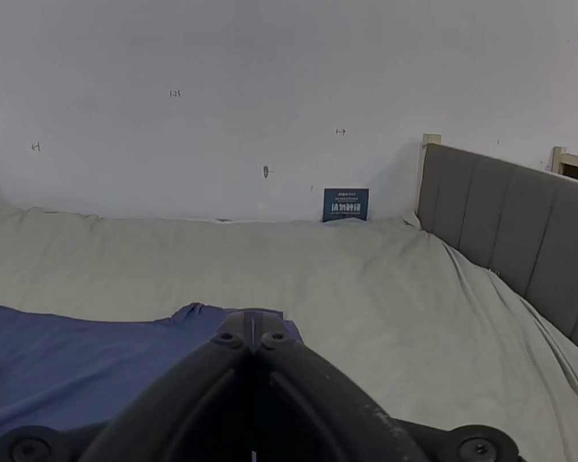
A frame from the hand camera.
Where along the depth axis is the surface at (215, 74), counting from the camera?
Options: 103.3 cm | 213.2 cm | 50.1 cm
103.3 cm

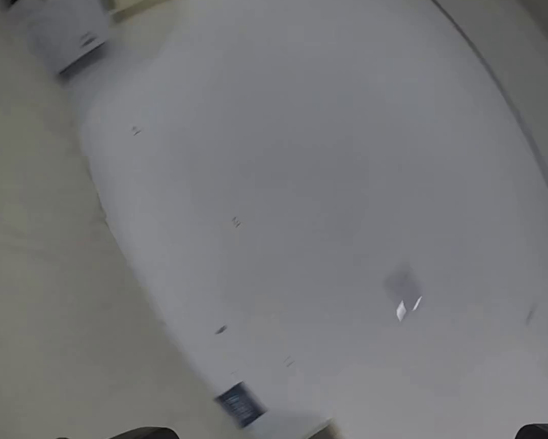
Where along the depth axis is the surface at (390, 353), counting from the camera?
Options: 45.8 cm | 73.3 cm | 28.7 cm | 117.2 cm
117.2 cm

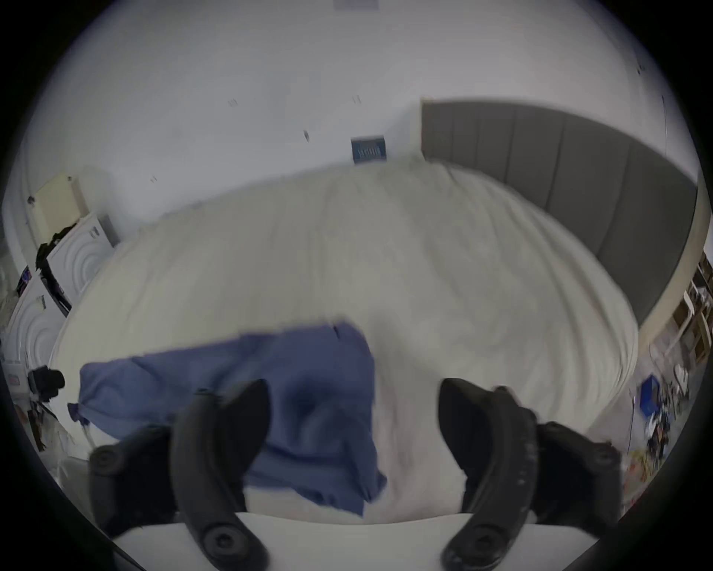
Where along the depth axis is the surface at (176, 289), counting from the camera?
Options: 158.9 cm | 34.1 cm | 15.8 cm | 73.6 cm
34.1 cm

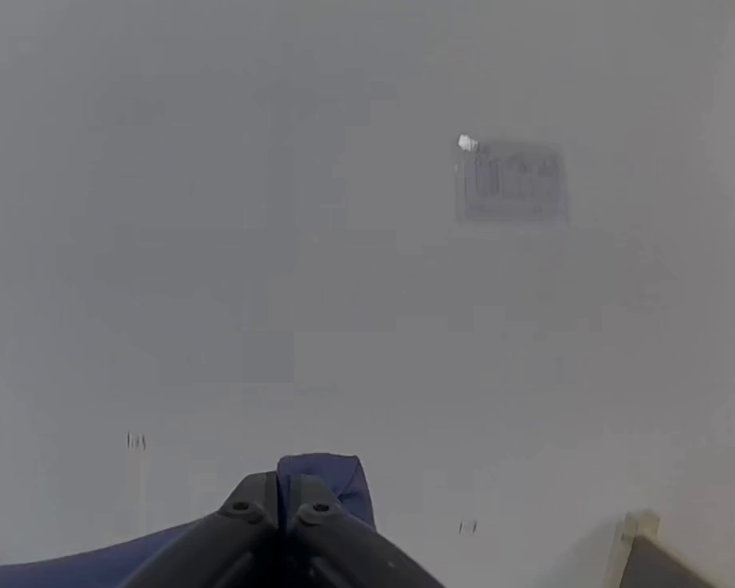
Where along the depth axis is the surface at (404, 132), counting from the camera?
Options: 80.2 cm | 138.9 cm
80.2 cm

